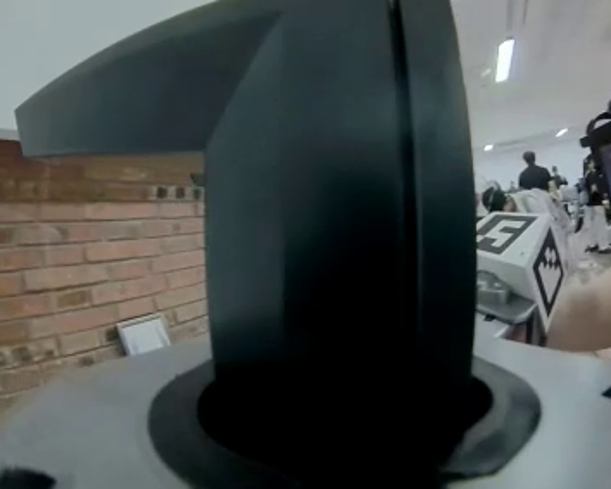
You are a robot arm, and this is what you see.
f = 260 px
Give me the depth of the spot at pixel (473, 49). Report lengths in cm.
206 centimeters
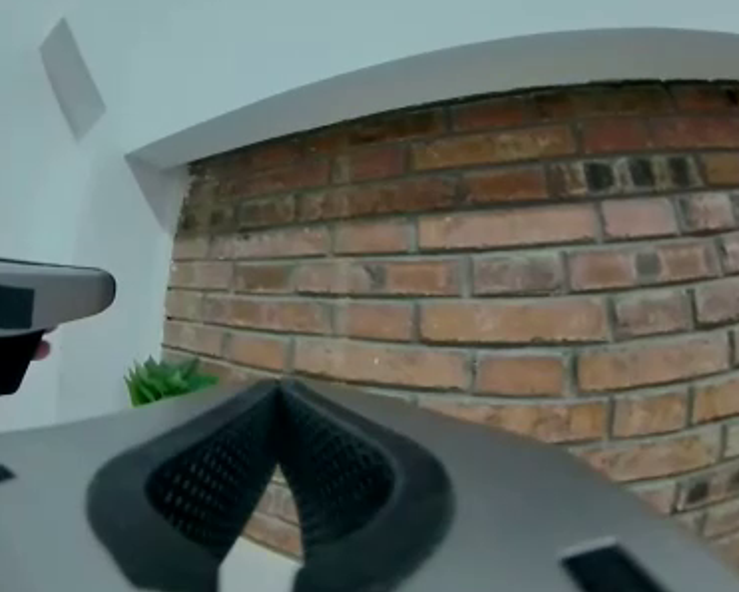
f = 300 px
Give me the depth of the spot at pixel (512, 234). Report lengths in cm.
38 centimeters
